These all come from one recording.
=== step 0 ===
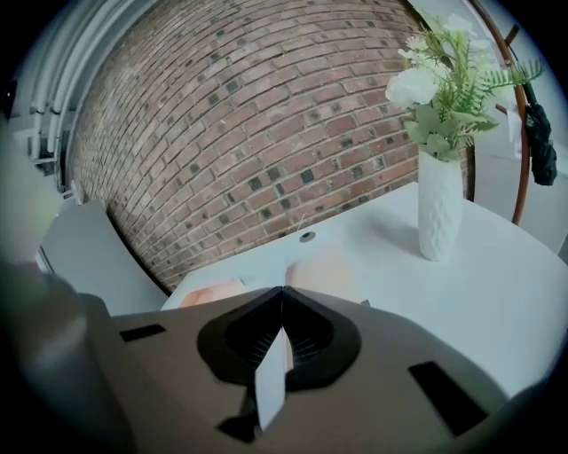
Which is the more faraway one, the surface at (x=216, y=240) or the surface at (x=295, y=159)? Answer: The surface at (x=216, y=240).
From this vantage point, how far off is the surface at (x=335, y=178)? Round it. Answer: 0.45 meters.
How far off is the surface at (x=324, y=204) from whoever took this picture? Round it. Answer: 0.49 meters.
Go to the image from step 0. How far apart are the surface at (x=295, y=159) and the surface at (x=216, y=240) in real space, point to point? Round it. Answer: 0.49 meters.
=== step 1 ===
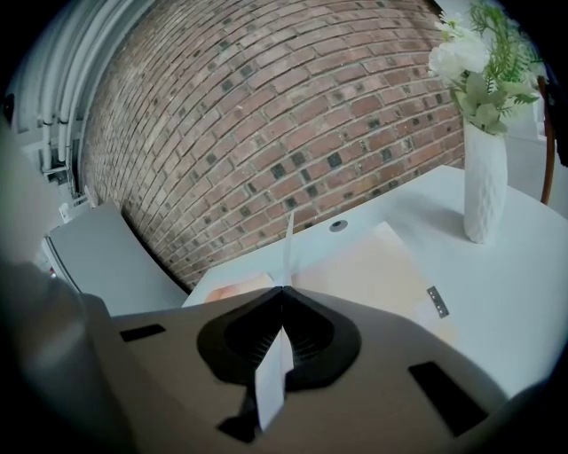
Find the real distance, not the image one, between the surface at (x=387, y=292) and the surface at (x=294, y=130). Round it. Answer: 0.47 meters.
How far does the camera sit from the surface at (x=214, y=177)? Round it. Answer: 0.46 meters.
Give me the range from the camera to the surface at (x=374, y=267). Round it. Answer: 0.22 meters.
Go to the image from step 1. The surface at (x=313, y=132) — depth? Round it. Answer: 0.37 meters.
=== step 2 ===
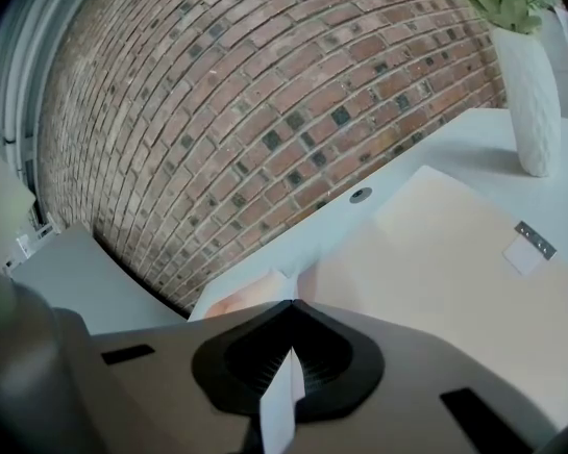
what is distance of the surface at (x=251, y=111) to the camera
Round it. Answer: 0.35 meters.
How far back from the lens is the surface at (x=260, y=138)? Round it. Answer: 0.38 meters.
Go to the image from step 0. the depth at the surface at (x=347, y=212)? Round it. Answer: 0.47 meters.
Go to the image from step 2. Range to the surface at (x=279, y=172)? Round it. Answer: 0.42 meters.
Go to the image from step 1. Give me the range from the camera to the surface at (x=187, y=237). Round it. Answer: 0.62 meters.
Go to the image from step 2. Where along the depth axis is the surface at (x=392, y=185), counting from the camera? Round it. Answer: 0.29 meters.
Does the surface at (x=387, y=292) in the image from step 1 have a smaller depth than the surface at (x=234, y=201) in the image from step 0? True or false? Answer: True.
